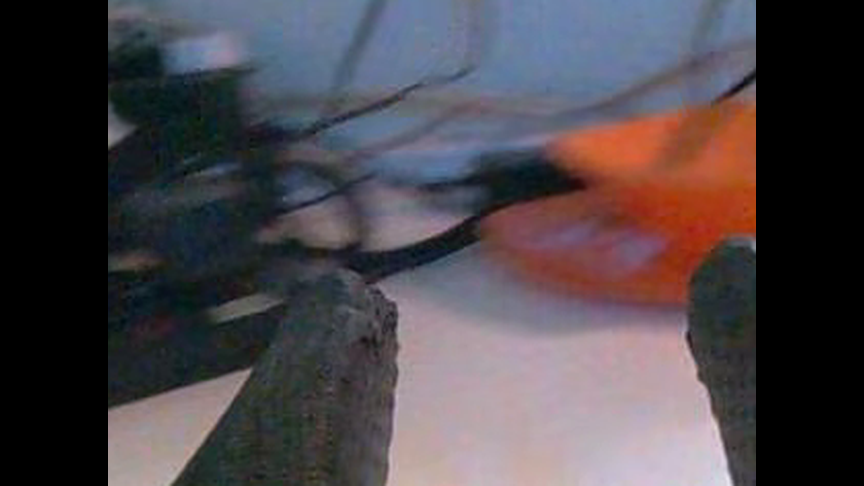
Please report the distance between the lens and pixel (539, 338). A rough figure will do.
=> In camera coordinates, pixel (539, 338) has a depth of 355 mm.
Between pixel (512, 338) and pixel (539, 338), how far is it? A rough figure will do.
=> The segment joining pixel (539, 338) and pixel (512, 338) has a length of 12 mm.
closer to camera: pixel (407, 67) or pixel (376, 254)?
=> Of pixel (407, 67) and pixel (376, 254), the lower depth value goes to pixel (376, 254).
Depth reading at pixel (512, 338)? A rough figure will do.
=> In camera coordinates, pixel (512, 338) has a depth of 359 mm.
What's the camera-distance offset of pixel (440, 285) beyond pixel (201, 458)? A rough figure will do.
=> Compared with pixel (201, 458), pixel (440, 285) is farther from the lens by 364 mm.
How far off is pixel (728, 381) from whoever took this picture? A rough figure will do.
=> Along the camera's viewing axis, pixel (728, 381) is 90 mm out.
